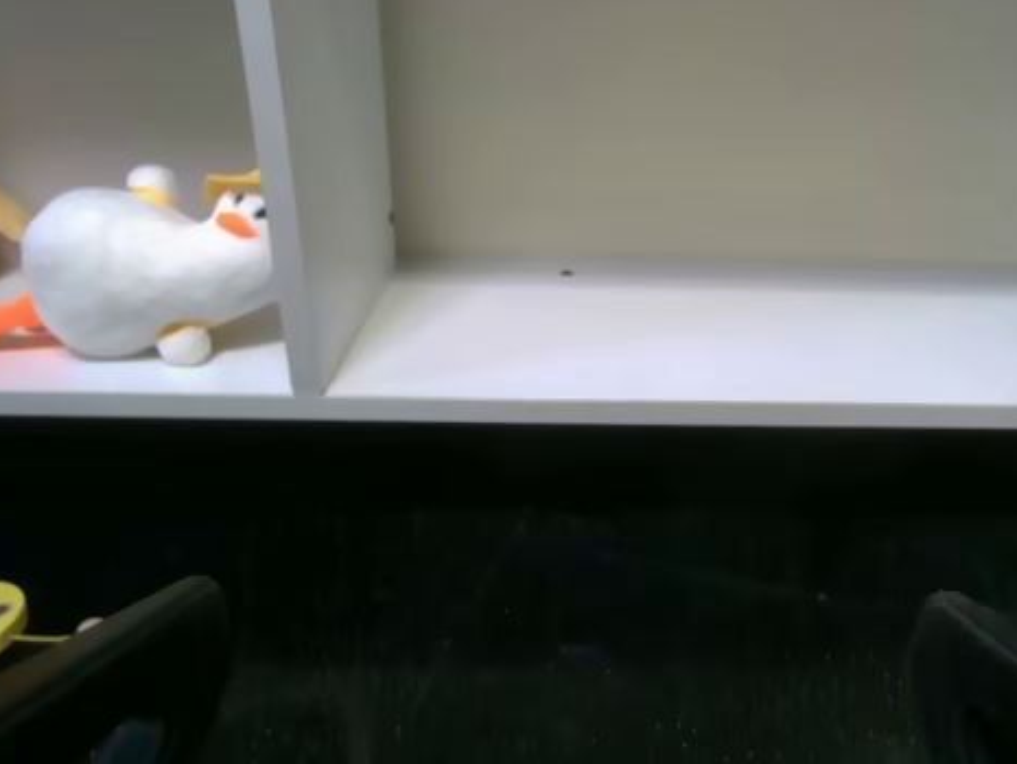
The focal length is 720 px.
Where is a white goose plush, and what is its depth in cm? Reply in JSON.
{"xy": [145, 274], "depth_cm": 32.1}
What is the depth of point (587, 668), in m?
0.302
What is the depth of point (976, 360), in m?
0.363
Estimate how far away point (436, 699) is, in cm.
28.7
